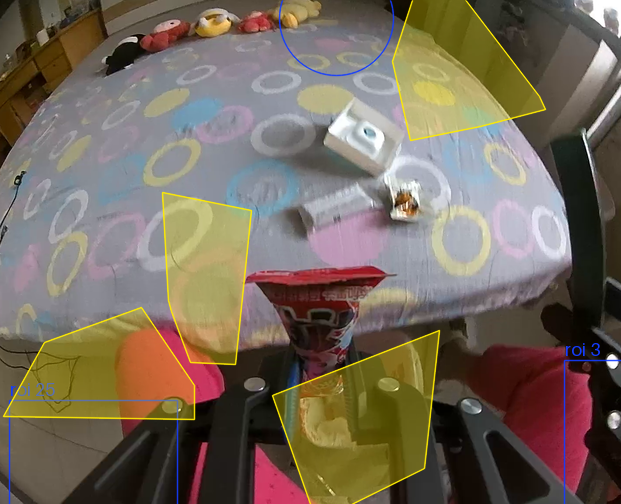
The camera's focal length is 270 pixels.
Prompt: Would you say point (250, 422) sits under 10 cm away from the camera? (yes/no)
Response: Yes

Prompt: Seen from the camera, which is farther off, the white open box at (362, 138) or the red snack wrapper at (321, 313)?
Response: The white open box

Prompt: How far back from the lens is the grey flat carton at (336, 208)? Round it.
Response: 32 cm

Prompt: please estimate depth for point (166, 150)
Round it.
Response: 40 cm

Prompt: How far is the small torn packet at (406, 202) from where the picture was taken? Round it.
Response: 33 cm

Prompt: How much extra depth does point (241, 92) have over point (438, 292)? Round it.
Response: 18 cm

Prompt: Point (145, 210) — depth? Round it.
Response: 34 cm

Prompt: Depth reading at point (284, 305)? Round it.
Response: 8 cm

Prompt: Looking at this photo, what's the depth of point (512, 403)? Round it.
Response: 30 cm

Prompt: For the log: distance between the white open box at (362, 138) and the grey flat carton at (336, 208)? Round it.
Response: 12 cm

